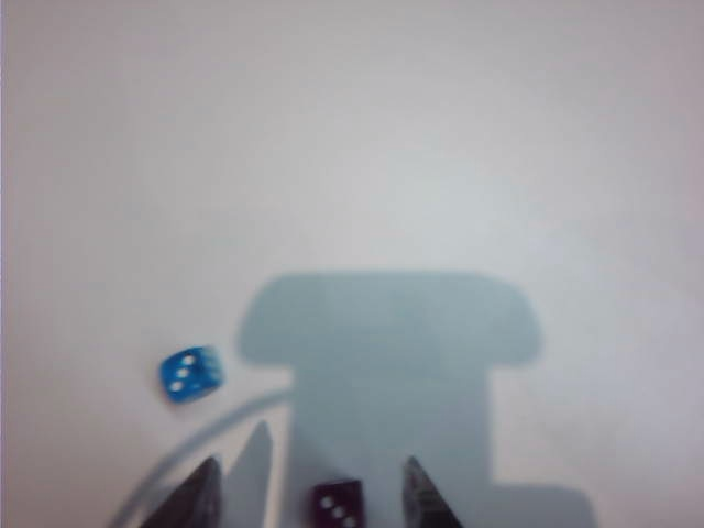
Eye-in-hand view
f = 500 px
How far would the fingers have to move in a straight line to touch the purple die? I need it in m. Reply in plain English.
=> Looks like 0.032 metres.
